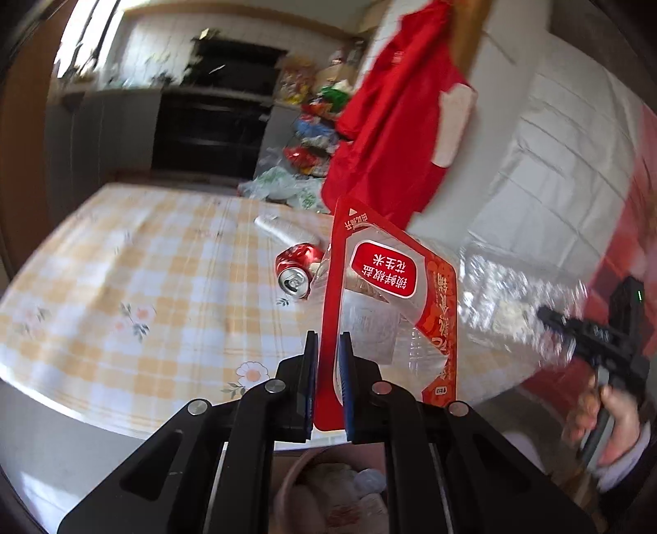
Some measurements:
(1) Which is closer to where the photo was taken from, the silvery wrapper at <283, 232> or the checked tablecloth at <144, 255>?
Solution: checked tablecloth
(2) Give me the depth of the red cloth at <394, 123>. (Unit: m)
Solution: 0.596
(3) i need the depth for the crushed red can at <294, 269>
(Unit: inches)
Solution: 15.1
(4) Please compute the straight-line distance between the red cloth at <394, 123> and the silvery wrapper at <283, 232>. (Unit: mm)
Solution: 436
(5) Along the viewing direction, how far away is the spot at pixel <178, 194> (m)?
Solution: 0.557
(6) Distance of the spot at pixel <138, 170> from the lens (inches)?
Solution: 59.9
